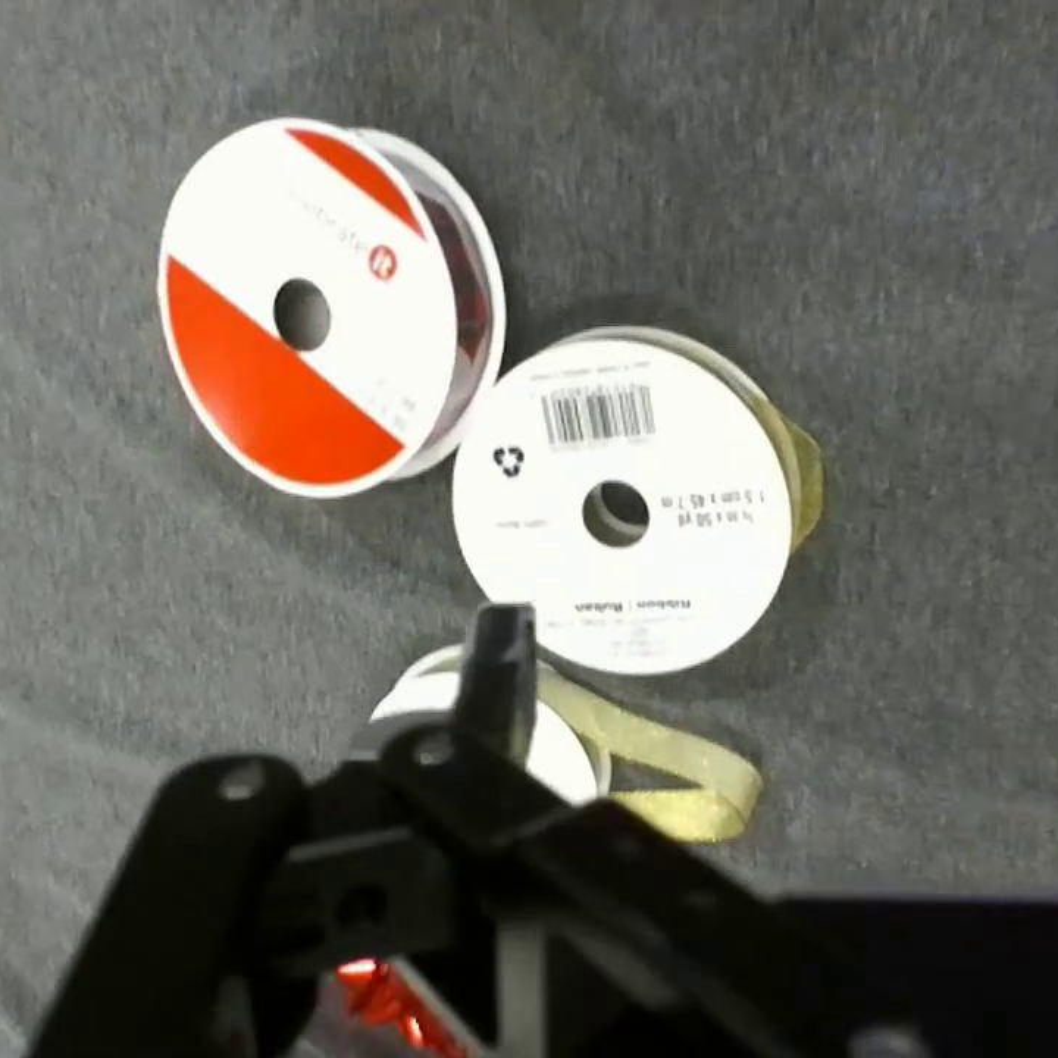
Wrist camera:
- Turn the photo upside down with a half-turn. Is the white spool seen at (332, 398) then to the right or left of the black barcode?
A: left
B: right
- B
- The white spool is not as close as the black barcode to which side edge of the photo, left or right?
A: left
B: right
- B
